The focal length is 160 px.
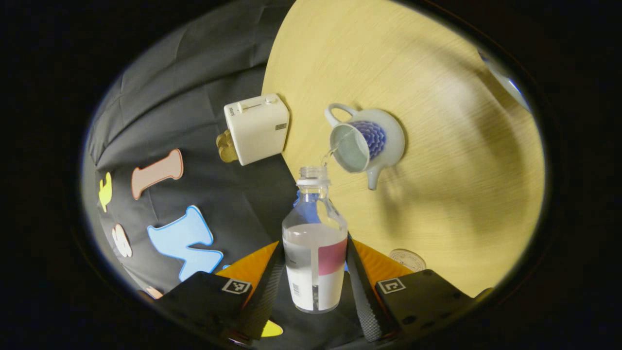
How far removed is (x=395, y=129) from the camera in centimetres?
15.9

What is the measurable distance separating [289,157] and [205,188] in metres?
0.34

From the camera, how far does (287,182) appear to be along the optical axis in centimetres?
57.4

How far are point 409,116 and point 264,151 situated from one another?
447mm

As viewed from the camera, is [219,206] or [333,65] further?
[219,206]

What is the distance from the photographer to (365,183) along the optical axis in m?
0.28

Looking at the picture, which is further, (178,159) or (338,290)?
(178,159)

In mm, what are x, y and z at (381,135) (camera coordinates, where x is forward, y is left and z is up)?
(154, -78, 53)

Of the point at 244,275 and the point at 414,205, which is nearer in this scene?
the point at 244,275

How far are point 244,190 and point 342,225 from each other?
0.46 meters

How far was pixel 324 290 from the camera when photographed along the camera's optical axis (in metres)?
0.11

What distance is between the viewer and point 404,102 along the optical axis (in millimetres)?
147

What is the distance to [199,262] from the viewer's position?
1.122 ft

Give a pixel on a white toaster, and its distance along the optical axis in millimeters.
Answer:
[255,127], 366 millimeters

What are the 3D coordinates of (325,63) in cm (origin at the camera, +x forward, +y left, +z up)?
(20.6, -2.7, 23.2)

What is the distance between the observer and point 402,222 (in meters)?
0.23

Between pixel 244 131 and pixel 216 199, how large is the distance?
0.937 ft

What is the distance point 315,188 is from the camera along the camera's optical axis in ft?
0.43
